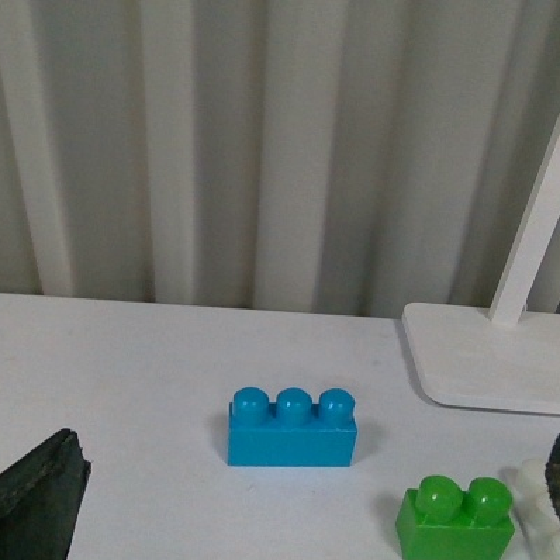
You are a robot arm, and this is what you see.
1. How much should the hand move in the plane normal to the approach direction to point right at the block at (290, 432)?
right: 0.016 meters, then down: 0.199 meters
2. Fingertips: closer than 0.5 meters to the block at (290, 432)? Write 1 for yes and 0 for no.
1
